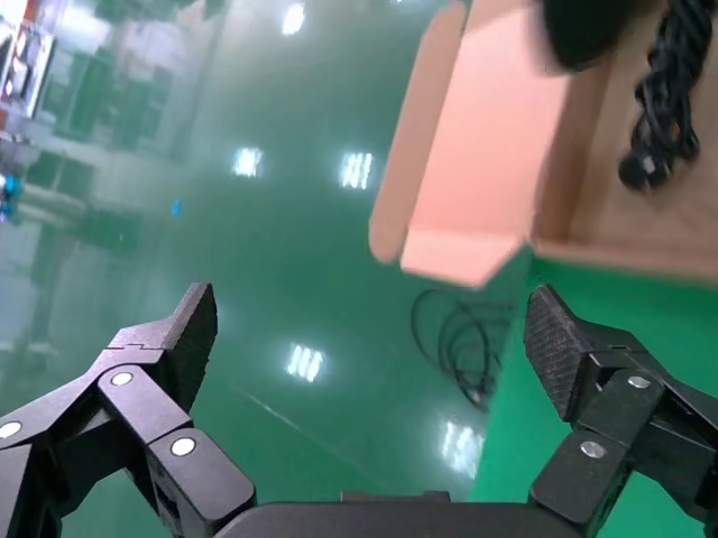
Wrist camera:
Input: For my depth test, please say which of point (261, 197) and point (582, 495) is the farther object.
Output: point (261, 197)
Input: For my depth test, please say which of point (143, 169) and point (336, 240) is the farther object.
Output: point (143, 169)
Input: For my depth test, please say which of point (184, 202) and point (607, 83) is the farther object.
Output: point (184, 202)
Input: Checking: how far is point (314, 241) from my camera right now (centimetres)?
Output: 165 centimetres
